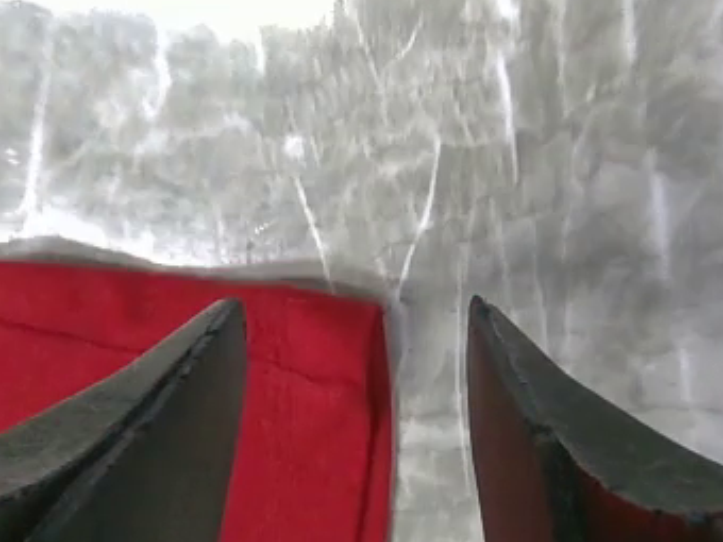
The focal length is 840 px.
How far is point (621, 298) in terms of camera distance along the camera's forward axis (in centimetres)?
17.4

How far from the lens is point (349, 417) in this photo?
0.640 ft

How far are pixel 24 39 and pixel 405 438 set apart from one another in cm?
12.8

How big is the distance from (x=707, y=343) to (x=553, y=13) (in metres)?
0.07

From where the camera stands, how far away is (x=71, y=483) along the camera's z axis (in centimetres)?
7.5

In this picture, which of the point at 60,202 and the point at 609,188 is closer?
the point at 609,188

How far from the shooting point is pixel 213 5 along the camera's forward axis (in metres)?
0.18

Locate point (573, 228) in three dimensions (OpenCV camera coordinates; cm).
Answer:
(4.4, -0.9, 17.2)

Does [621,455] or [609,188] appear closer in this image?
[621,455]

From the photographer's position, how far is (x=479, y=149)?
172 mm

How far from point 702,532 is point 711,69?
13.3 centimetres

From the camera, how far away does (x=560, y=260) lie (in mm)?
175

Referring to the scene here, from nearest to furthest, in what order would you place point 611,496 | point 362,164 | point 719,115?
point 611,496 < point 719,115 < point 362,164

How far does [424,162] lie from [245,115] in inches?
1.61

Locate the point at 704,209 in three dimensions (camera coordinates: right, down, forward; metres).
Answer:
(0.068, -0.012, 0.164)

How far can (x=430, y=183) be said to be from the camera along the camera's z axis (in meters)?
0.18

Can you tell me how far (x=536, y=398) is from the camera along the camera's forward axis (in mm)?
99

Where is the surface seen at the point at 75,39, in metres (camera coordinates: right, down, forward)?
(-0.065, -0.053, 0.188)

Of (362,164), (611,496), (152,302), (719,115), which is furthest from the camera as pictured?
(152,302)

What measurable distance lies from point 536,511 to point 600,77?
0.11 meters

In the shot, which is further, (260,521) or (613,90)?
(260,521)

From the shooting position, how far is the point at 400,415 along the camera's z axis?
19.6 cm
